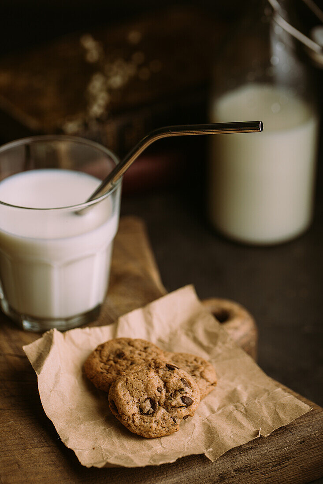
Operator: From this vantage point, how far off is the stainless steel straw at pixel (166,134) (centimeters)? No need to be exact. Number only.
Robot: 56
